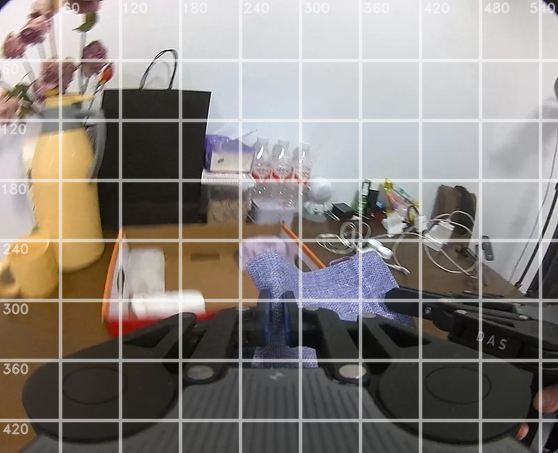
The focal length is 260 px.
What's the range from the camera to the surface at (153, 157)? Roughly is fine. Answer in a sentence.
The camera is separated from the surface at (153, 157) by 504 mm.
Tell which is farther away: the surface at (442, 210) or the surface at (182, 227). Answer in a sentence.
Checking the surface at (442, 210) against the surface at (182, 227), the farther from the camera turns out to be the surface at (442, 210).
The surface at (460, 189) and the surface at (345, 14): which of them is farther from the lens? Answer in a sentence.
Between the surface at (460, 189) and the surface at (345, 14), the one lying at greater depth is the surface at (460, 189).
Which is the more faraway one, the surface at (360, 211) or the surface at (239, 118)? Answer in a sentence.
For the surface at (360, 211) versus the surface at (239, 118), the deeper object is the surface at (360, 211).
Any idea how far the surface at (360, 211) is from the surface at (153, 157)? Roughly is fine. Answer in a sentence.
The segment joining the surface at (360, 211) and the surface at (153, 157) has a length of 672 mm.
